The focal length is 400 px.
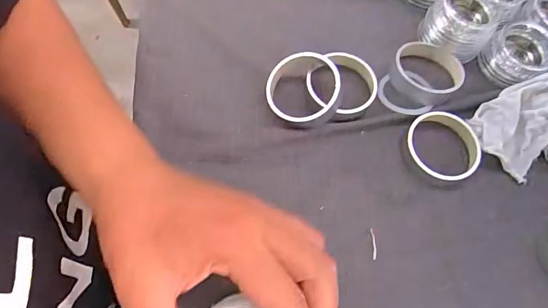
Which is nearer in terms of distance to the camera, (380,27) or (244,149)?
(244,149)

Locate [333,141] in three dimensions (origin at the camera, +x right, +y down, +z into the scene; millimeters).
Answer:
(54, -11, 357)

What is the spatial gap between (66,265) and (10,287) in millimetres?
58

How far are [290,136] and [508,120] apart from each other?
19.4 cm

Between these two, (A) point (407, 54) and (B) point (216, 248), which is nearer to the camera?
(B) point (216, 248)

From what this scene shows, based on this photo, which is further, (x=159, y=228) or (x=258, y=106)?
(x=258, y=106)

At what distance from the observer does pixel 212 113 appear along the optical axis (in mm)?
354

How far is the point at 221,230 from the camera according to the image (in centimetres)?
20.2

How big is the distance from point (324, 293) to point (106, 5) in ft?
3.662

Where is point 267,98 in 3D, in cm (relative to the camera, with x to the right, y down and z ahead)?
(-0.6, -4.9, 35.3)

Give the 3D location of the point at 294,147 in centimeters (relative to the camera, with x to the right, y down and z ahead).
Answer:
(1.8, -0.6, 35.3)

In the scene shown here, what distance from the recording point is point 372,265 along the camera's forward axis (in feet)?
1.046

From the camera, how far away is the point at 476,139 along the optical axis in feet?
1.158

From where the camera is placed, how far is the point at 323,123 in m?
0.356

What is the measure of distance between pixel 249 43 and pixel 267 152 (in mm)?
115

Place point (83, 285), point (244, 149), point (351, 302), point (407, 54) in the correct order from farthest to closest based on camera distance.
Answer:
point (407, 54)
point (244, 149)
point (351, 302)
point (83, 285)

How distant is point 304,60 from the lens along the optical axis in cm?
35.6

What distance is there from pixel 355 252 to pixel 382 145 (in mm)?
100

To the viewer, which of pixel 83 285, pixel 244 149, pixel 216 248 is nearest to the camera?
pixel 216 248

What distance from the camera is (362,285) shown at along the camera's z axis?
0.316 meters

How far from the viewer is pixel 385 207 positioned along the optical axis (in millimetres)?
341

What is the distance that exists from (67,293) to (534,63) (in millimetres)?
427

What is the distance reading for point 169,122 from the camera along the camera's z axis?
13.86 inches
